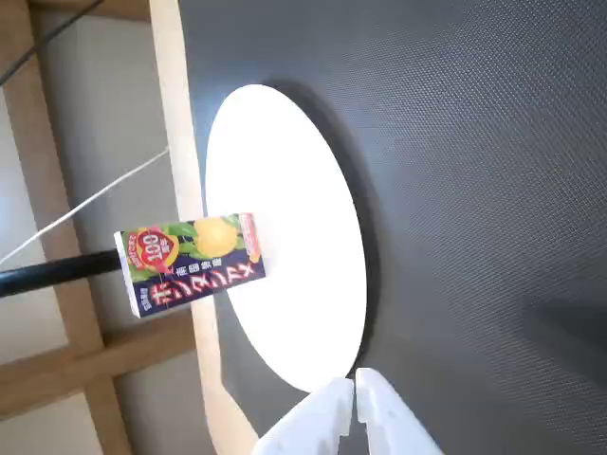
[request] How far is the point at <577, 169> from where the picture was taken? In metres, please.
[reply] 0.118 meters
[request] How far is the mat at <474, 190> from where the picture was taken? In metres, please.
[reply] 0.146 meters
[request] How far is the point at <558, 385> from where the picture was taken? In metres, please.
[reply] 0.138 meters
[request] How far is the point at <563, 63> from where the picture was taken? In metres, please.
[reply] 0.113 meters
